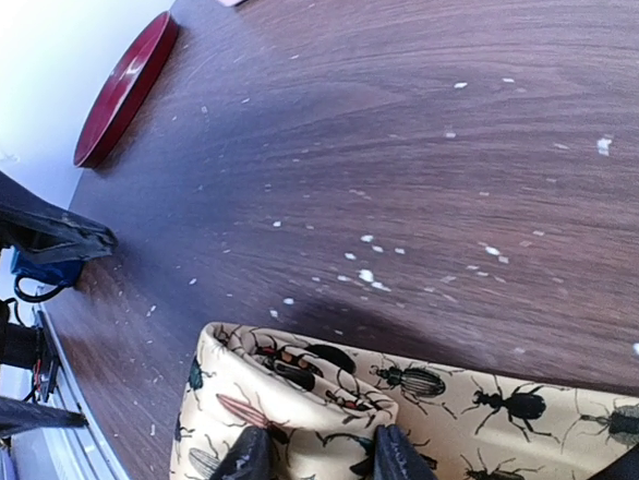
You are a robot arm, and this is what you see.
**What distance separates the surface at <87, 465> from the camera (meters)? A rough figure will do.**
0.25

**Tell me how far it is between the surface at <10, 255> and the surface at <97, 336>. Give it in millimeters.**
439

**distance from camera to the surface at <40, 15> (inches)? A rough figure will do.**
19

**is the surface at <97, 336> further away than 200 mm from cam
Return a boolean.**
true

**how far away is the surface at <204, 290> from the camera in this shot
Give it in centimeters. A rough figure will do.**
21

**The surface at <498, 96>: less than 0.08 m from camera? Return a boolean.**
false

